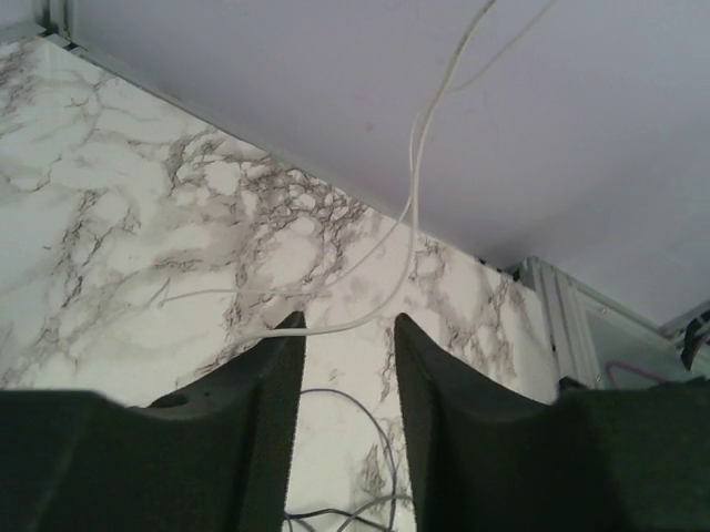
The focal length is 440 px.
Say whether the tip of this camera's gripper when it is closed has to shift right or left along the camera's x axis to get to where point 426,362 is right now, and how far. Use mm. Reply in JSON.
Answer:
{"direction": "right", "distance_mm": 23}

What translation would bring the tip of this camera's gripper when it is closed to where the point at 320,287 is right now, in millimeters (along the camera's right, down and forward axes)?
(-29, 3, 292)

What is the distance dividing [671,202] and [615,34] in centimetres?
24.6

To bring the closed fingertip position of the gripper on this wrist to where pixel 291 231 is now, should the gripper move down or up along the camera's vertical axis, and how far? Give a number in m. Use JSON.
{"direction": "up", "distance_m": 0.058}

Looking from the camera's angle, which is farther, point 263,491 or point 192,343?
point 192,343

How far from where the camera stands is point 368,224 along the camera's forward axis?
0.542m

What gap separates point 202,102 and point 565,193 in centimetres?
51.7

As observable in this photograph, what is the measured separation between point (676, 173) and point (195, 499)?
66.4cm

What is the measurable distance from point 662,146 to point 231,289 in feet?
1.742

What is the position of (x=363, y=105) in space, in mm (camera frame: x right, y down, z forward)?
(11, -210, 562)

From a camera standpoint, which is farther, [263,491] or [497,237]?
[497,237]

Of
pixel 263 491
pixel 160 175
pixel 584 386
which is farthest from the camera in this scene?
pixel 584 386

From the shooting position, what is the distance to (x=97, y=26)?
21.82 inches

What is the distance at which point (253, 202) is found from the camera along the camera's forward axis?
1.559 ft

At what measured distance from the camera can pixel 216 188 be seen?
46.4 cm

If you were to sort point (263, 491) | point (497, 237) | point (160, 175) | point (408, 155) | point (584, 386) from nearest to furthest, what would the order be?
1. point (263, 491)
2. point (160, 175)
3. point (584, 386)
4. point (408, 155)
5. point (497, 237)

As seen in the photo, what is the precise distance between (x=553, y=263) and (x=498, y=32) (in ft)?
1.181

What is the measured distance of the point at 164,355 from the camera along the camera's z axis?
0.331 meters

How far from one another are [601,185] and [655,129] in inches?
3.50

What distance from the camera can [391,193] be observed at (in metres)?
0.645

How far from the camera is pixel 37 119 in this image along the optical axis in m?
0.415

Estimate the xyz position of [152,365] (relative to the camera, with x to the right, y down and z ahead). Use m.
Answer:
(-0.151, 0.073, 0.322)

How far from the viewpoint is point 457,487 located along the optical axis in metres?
0.063

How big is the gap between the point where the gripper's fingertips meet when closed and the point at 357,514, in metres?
0.238

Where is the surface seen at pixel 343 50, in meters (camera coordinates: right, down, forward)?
(-0.014, -0.261, 0.519)

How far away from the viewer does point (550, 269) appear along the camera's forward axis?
0.679 m

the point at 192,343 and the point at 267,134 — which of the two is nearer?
the point at 192,343
